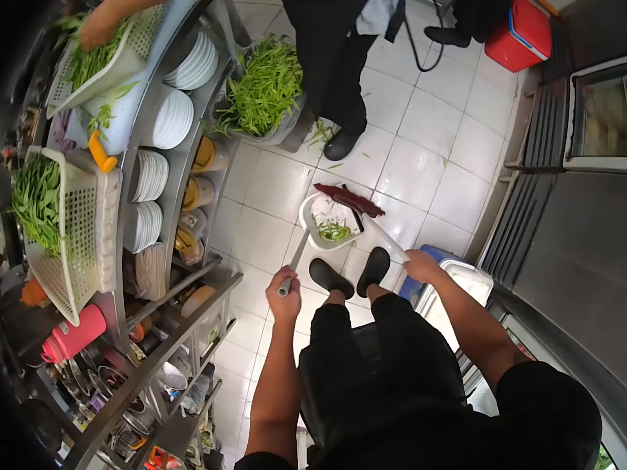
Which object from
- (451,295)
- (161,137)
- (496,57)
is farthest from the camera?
(496,57)

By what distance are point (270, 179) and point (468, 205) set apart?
1.080m

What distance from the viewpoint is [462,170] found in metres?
1.093

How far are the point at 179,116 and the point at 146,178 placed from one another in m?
0.209

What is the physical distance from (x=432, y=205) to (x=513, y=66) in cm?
109.9

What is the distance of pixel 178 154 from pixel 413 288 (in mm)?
1156

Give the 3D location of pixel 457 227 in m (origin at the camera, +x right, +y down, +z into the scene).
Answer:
(0.771, -0.039, 1.140)

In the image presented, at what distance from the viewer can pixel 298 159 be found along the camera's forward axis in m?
1.193

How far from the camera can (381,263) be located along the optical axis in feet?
4.038

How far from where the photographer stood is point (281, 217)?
1.255m

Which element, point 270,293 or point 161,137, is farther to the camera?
point 161,137

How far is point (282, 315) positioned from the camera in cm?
49.3

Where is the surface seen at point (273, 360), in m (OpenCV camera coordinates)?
(-0.088, 0.254, 0.448)

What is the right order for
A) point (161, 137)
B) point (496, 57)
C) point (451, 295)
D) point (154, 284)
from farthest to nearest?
point (496, 57)
point (154, 284)
point (161, 137)
point (451, 295)

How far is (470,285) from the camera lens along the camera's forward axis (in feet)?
2.681

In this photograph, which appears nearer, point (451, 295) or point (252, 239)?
point (451, 295)

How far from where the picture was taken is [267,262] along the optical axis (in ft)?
4.420

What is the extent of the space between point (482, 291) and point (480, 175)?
67.2 cm

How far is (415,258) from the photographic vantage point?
1.859 ft

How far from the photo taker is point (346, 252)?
123.6 centimetres

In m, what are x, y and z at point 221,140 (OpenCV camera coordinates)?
(-0.404, -0.397, 0.930)

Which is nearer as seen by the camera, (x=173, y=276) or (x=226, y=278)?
(x=173, y=276)

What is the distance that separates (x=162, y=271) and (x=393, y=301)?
34.96 inches
